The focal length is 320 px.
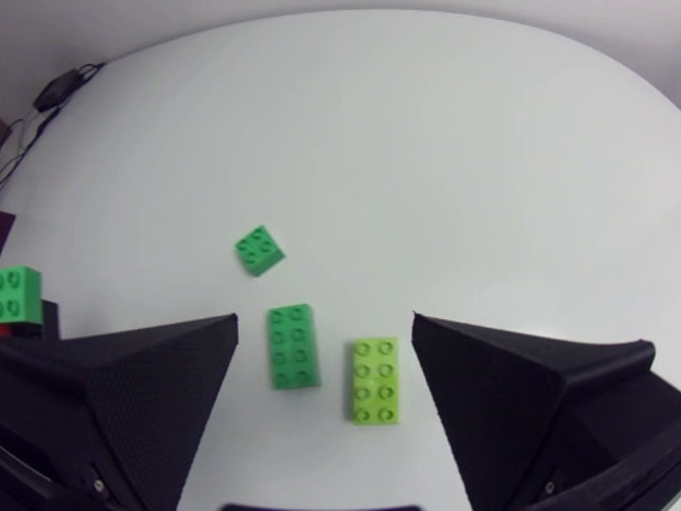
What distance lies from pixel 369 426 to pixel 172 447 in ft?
0.59

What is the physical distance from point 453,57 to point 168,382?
466mm

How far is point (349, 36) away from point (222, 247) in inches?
14.92

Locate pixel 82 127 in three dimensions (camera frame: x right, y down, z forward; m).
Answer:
(-0.568, -0.276, 0.502)

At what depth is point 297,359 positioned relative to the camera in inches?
8.77

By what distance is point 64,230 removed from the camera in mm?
369

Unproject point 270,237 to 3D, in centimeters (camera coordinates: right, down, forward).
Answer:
(-6.0, -1.5, 27.0)

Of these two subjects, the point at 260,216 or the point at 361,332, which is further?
the point at 260,216

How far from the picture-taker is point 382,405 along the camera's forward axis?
203mm

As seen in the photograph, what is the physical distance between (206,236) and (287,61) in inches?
11.69

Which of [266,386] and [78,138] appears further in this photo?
[78,138]

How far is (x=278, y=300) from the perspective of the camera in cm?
26.8

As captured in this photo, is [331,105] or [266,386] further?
[331,105]

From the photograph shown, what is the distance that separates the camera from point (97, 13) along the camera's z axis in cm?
48.3

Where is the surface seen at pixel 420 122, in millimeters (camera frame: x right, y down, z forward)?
(88, -142, 322)

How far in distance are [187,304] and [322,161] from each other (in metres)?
0.20

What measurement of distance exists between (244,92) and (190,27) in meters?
0.40

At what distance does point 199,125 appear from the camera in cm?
38.8

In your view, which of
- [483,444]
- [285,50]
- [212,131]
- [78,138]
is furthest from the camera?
[78,138]

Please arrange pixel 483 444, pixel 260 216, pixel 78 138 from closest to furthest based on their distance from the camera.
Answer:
pixel 483 444 → pixel 260 216 → pixel 78 138

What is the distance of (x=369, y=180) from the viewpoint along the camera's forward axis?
0.30 meters

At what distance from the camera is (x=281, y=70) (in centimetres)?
40.7

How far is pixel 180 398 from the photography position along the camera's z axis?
73 millimetres
